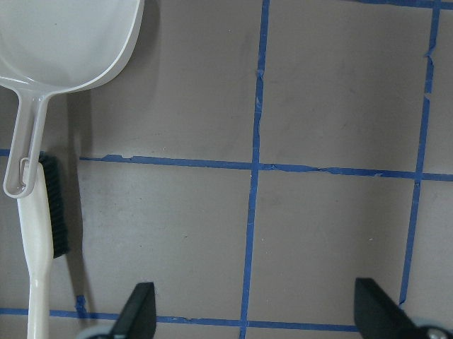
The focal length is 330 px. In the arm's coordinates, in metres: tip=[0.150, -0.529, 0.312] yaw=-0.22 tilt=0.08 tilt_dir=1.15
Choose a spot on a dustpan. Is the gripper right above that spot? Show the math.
Dustpan: pixel (64, 46)
Where the gripper would land: (234, 201)
Offset right in the image ≈ -0.227 m
Offset up in the image ≈ 0.222 m
Image right, in the arm's axes = (cos(yaw), sin(yaw)) = (cos(-0.22), sin(-0.22)) = (0.976, -0.218)
Image up, in the arm's axes = (-sin(yaw), cos(yaw)) = (0.218, 0.976)
Move = offset right * image right + offset up * image up = -0.227 * (0.976, -0.218) + 0.222 * (0.218, 0.976) = (-0.173, 0.266) m
Target = tip + move = (0.150, -0.529) + (-0.173, 0.266) = (-0.023, -0.263) m
Distance to move = sqrt((-0.173)^2 + 0.266^2) = 0.317 m
Lined up (within 0.02 m)? 0.317 >= 0.02, so no
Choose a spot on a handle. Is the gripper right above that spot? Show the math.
Handle: pixel (32, 111)
Where the gripper would land: (234, 201)
Offset right in the image ≈ -0.240 m
Offset up in the image ≈ 0.126 m
Image right, in the arm's axes = (cos(yaw), sin(yaw)) = (cos(-0.22), sin(-0.22)) = (0.976, -0.218)
Image up, in the arm's axes = (-sin(yaw), cos(yaw)) = (0.218, 0.976)
Move = offset right * image right + offset up * image up = -0.240 * (0.976, -0.218) + 0.126 * (0.218, 0.976) = (-0.207, 0.175) m
Target = tip + move = (0.150, -0.529) + (-0.207, 0.175) = (-0.057, -0.354) m
Distance to move = sqrt((-0.207)^2 + 0.175^2) = 0.271 m
Lined up (within 0.02 m)? 0.271 >= 0.02, so no
